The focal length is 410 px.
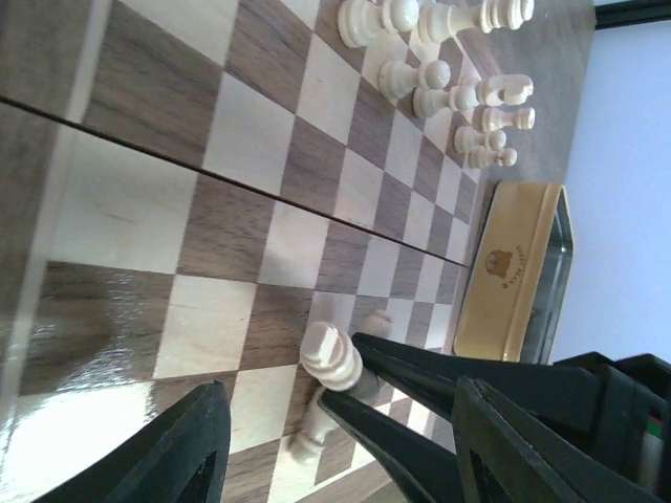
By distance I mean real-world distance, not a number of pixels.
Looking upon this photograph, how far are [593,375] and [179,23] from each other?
156mm

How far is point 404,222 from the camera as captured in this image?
0.693ft

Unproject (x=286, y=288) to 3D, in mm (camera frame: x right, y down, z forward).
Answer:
(-19, 12, 148)

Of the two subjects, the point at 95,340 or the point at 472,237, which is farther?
the point at 472,237

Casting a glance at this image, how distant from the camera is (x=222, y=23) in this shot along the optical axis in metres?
0.111

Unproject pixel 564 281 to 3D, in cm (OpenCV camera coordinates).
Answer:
(28.0, 3.3, 50.7)

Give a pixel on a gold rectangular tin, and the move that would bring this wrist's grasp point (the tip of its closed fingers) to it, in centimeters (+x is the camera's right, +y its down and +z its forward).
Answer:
(509,284), offset (15.0, -0.9, 27.0)

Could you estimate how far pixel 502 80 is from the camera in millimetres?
230

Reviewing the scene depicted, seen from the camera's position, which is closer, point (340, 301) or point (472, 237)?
point (340, 301)

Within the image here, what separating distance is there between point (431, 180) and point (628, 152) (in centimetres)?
65.5

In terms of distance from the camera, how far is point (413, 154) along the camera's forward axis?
0.685 ft

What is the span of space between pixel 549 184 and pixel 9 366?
1.330 ft

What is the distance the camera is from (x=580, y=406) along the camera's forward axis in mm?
122

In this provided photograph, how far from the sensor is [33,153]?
8.2 cm

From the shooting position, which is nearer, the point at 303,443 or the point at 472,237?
the point at 303,443

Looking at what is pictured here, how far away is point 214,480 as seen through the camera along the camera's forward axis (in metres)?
0.083

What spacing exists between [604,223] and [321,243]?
2.347 ft

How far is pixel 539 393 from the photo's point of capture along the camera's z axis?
0.126 metres
